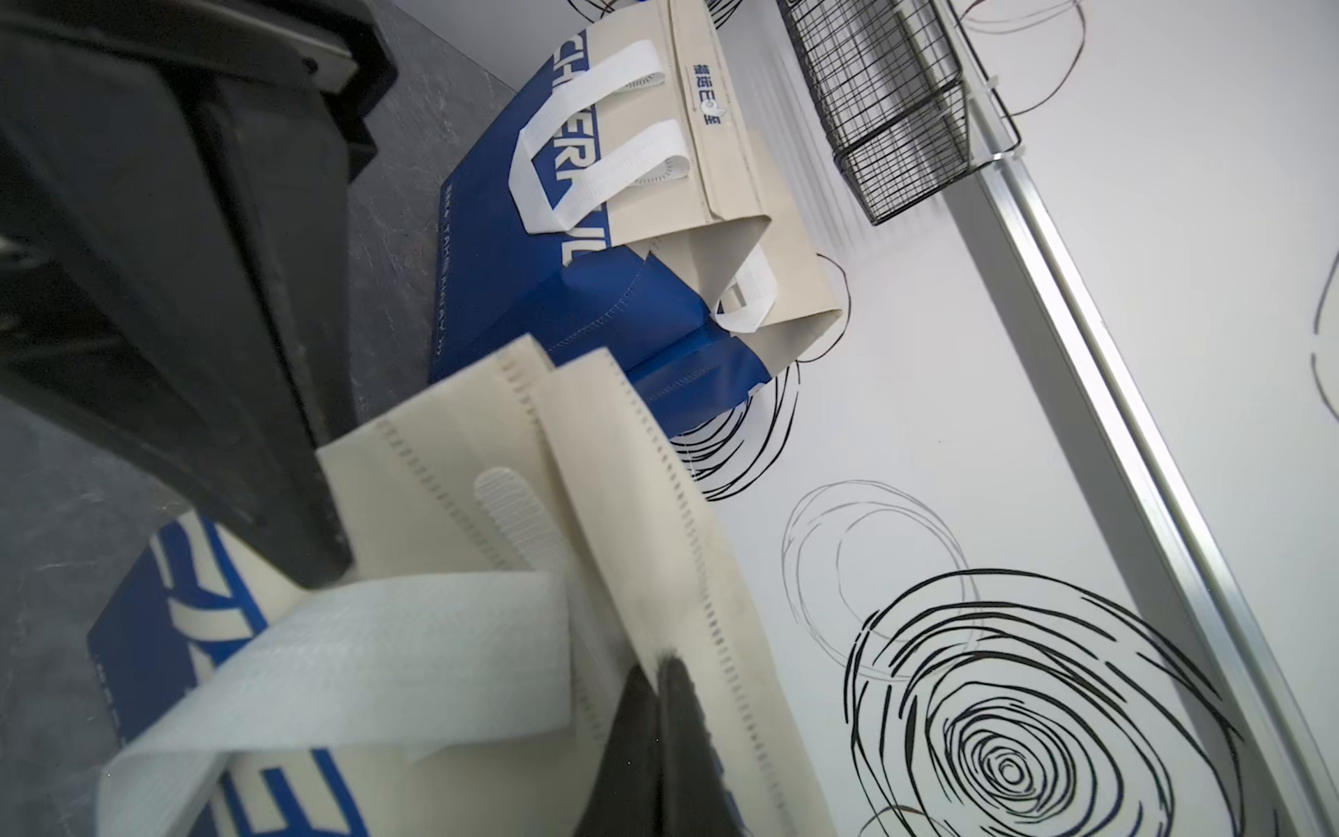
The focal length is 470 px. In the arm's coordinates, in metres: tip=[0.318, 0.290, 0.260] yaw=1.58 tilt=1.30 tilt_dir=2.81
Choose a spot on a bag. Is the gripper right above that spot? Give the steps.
Bag: pixel (616, 196)
Going straight down, the gripper lands at: (659, 683)
Error right in the picture ≈ 0.007 m (as if seen from straight overhead; perspective puts the point's pixel left of the landing spot)
Error up in the picture ≈ 0.243 m
Picture right, in the arm's axes = (cos(yaw), sin(yaw)) = (cos(1.58), sin(1.58)) = (-0.009, 1.000)
Picture up, in the arm's axes = (-sin(yaw), cos(yaw)) = (-1.000, -0.009)
Move = error right * picture right + error up * picture up = 0.007 * (-0.009, 1.000) + 0.243 * (-1.000, -0.009) = (-0.243, 0.005) m
Target = tip + move = (0.318, 0.290) + (-0.243, 0.005) = (0.075, 0.295) m
Distance to move = sqrt((-0.243)^2 + 0.005^2) = 0.243 m
Lined up (within 0.02 m)? 0.243 >= 0.02, so no
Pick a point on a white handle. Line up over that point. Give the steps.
White handle: pixel (755, 280)
Going straight down, the gripper lands at: (659, 683)
Error right in the picture ≈ 0.122 m
Error up in the picture ≈ 0.265 m
Picture right, in the arm's axes = (cos(yaw), sin(yaw)) = (cos(1.58), sin(1.58)) = (-0.009, 1.000)
Picture up, in the arm's axes = (-sin(yaw), cos(yaw)) = (-1.000, -0.009)
Move = error right * picture right + error up * picture up = 0.122 * (-0.009, 1.000) + 0.265 * (-1.000, -0.009) = (-0.266, 0.120) m
Target = tip + move = (0.318, 0.290) + (-0.266, 0.120) = (0.052, 0.410) m
Distance to move = sqrt((-0.266)^2 + 0.120^2) = 0.292 m
Lined up to begin with (within 0.02 m)? 0.292 >= 0.02, so no
